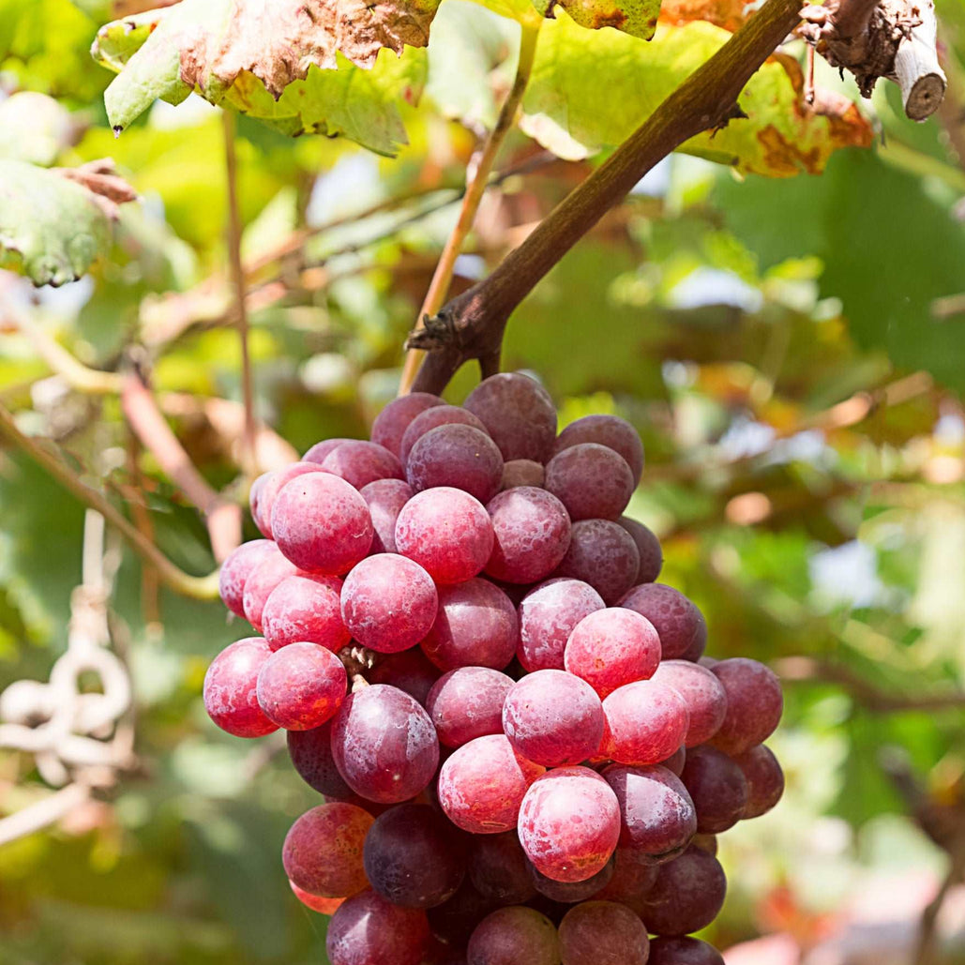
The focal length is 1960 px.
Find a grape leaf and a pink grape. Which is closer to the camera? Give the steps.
Grape leaf: pixel (655, 77), depth ≈ 45.5 cm
Pink grape: pixel (384, 744), depth ≈ 36.6 cm
Depths: 36.6 < 45.5
Closer to the camera: pink grape
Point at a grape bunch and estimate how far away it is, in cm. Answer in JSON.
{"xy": [510, 821], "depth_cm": 37.3}
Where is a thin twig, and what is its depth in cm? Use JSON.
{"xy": [474, 192], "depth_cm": 46.2}
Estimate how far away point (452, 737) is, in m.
0.38
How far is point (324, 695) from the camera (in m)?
0.37
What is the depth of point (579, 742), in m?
0.36
